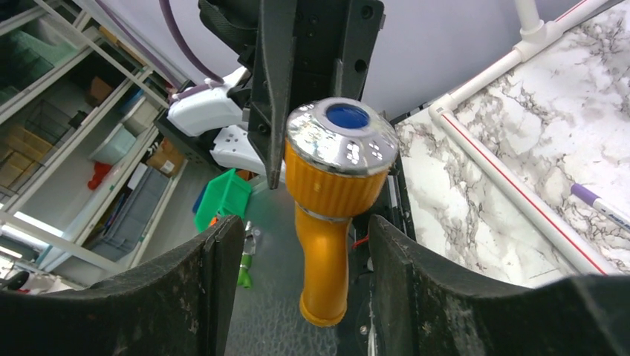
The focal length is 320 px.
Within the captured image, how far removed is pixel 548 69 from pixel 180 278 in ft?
2.080

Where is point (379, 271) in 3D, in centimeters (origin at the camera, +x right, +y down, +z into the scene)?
(2.2, 3.2, 11.4)

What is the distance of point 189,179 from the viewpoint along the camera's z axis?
2.671 meters

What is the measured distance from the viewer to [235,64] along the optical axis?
671 mm

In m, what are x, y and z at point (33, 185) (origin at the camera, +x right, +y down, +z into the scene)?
(-1.502, 0.032, 1.689)

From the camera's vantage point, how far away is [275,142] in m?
0.169

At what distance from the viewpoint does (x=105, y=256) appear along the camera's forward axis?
188.5 centimetres

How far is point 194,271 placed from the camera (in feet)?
0.276

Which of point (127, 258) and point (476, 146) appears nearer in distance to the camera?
point (476, 146)

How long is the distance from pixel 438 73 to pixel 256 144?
58.0 cm

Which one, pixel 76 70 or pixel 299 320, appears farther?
pixel 76 70

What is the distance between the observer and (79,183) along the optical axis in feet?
7.032

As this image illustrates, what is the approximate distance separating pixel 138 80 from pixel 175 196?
35.30 inches

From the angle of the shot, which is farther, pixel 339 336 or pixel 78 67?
pixel 78 67

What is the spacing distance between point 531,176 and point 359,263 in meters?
0.279

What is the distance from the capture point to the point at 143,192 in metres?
2.088

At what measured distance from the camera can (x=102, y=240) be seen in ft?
6.036

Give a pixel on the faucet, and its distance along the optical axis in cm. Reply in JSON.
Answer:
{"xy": [327, 245], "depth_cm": 12.8}
